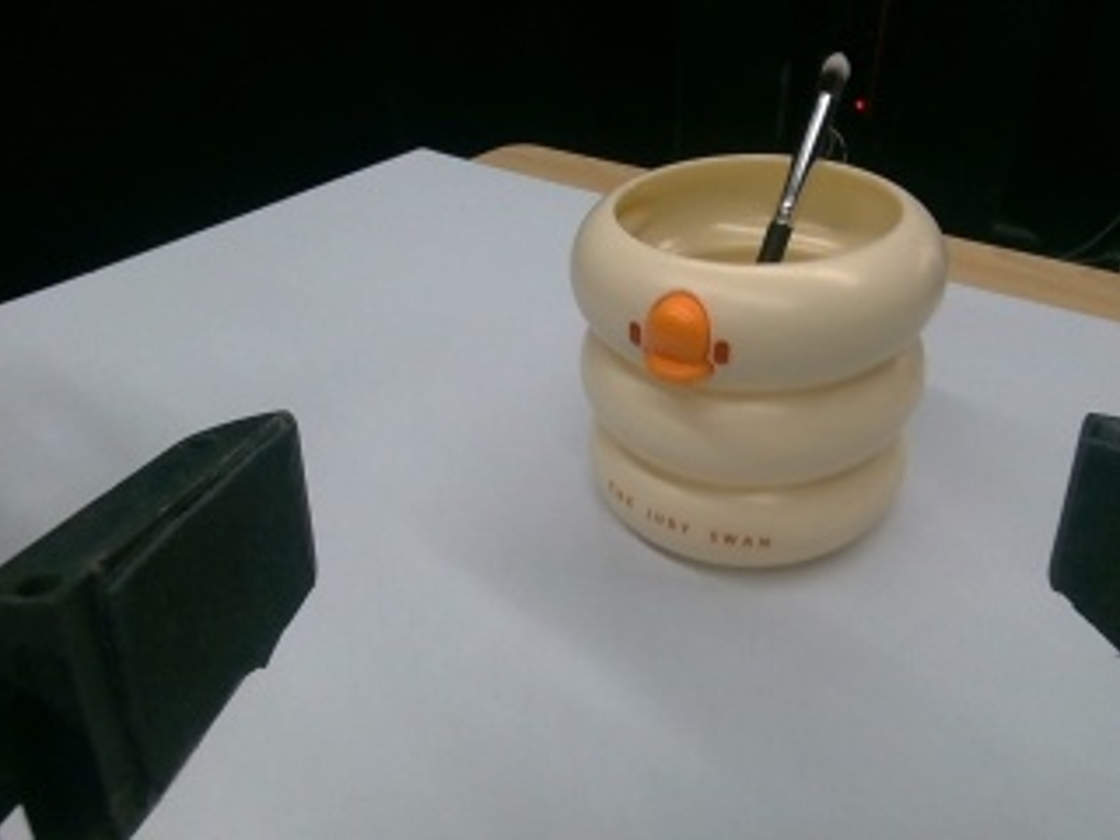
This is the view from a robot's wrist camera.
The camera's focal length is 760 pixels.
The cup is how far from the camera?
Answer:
7.0 inches
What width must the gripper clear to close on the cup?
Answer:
3.7 inches
